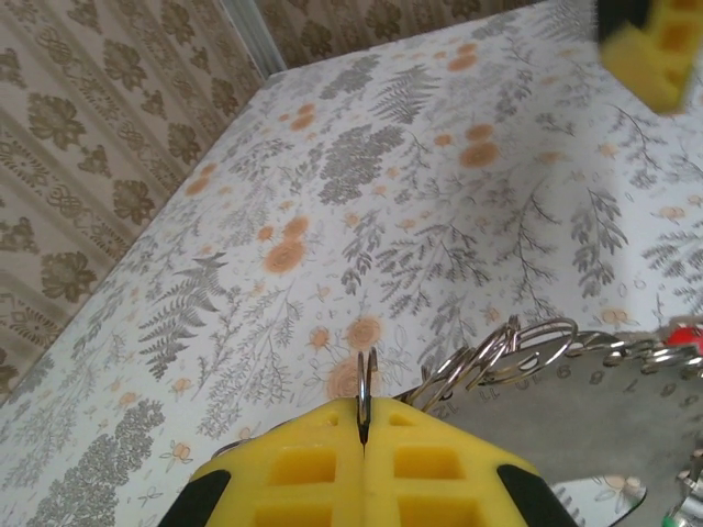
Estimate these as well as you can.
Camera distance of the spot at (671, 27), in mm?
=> 153 millimetres
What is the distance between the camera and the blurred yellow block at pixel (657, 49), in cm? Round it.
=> 16 centimetres
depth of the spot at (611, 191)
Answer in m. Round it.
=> 0.34 metres
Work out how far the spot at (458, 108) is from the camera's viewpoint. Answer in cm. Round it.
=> 50 centimetres
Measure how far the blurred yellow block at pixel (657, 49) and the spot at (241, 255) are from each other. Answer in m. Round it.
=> 0.40 metres
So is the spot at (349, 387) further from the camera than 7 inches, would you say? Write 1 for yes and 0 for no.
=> 1
